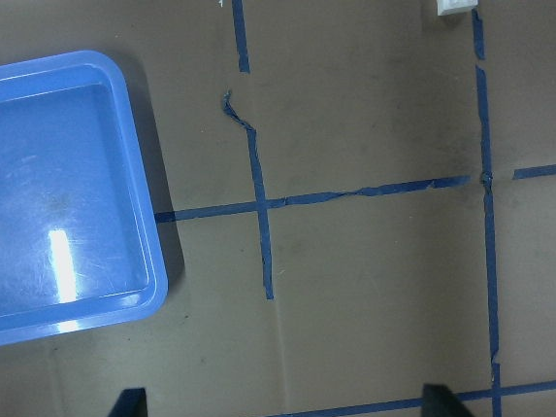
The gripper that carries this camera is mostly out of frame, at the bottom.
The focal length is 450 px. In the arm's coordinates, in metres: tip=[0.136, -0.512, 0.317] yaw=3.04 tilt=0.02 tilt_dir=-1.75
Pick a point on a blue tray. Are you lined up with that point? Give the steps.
Blue tray: pixel (49, 248)
Going straight down, the gripper lands at: (260, 267)
Gap right in the picture ≈ -0.223 m
Gap up in the picture ≈ 0.025 m
Picture right, in the arm's axes = (cos(yaw), sin(yaw)) = (cos(3.04), sin(3.04)) = (-0.995, 0.101)
Picture up, in the arm's axes = (-sin(yaw), cos(yaw)) = (-0.101, -0.995)
Move = gap right * picture right + gap up * picture up = -0.223 * (-0.995, 0.101) + 0.025 * (-0.101, -0.995) = (0.219, -0.047) m
Goal = tip + move = (0.136, -0.512) + (0.219, -0.047) = (0.355, -0.559) m
Length of the move = sqrt(0.219^2 + (-0.047)^2) = 0.224 m
Lined up (within 0.02 m)? 0.224 >= 0.02, so no
